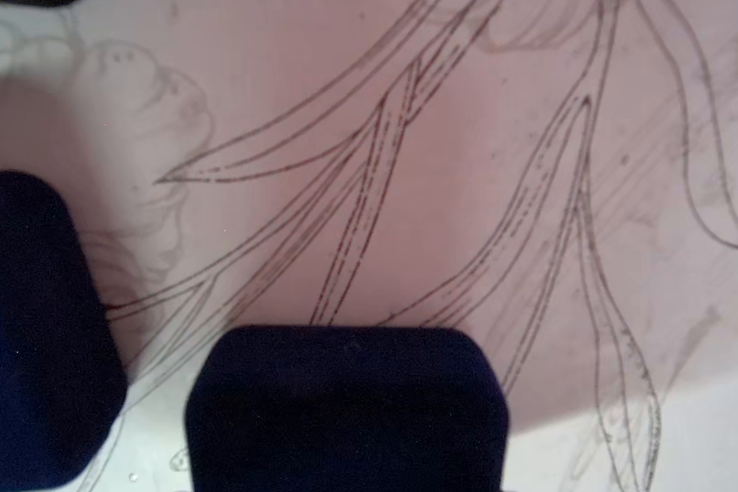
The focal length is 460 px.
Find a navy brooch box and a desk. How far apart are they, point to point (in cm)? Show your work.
Navy brooch box: at (343, 426), depth ≈ 8.1 cm
Desk: at (697, 355), depth ≈ 10.1 cm
Difference across the image ≈ 7.7 cm
Depth difference = 10.1 - 8.1 = 2.0 cm
Total distance = √(difference across the image² + depth difference²) = √(7.7² + 2.0²) = 8.0 cm
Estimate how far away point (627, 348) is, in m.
0.10
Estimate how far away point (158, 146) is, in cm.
8.7
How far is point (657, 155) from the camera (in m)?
0.09
